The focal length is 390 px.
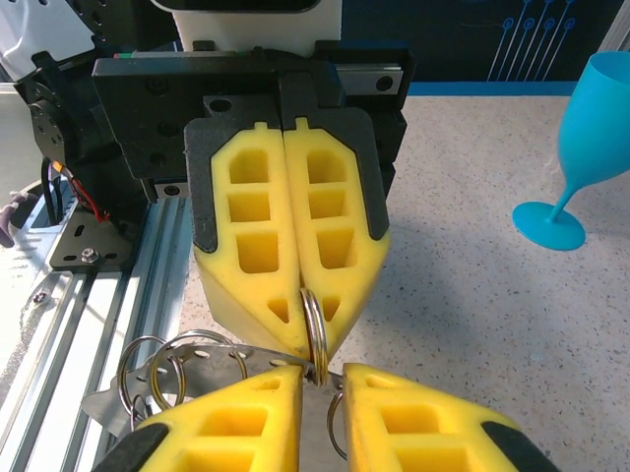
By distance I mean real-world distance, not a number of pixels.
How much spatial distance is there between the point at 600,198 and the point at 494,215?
0.488 feet

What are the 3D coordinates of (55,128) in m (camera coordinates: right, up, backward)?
(-0.197, 0.085, -0.289)

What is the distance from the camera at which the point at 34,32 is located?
10.60 inches

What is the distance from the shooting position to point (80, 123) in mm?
294

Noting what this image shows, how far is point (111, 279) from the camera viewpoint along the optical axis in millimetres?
337

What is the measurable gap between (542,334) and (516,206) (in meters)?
0.17

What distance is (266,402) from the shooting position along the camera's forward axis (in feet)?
0.23

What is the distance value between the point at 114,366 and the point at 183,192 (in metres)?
0.20

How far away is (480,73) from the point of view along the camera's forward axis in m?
0.69

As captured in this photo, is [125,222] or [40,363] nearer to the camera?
[40,363]

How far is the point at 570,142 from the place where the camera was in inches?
13.09

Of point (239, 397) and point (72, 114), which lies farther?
point (72, 114)

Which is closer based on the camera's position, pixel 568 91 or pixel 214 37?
pixel 214 37

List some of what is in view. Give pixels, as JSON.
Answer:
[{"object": "keyring", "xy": [313, 323]}]

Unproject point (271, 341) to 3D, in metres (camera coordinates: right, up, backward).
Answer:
(-0.011, -0.025, -0.096)

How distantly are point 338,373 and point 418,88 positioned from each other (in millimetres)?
544

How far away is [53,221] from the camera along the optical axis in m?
0.38

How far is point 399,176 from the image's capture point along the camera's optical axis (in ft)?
1.52
